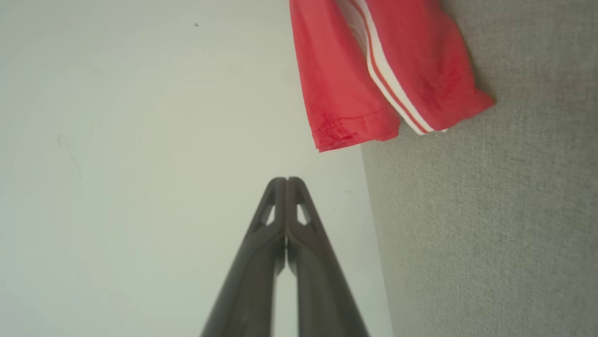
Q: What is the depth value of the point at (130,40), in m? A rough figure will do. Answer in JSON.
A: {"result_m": 0.49}
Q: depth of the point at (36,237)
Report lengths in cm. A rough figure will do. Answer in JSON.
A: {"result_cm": 54}
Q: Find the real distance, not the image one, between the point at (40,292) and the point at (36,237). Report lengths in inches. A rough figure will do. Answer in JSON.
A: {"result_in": 5}
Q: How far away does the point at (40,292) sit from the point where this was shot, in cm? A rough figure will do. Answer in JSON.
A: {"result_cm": 56}
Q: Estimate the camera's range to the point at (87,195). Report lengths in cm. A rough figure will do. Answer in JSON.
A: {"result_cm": 54}
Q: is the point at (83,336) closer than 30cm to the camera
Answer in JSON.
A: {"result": false}
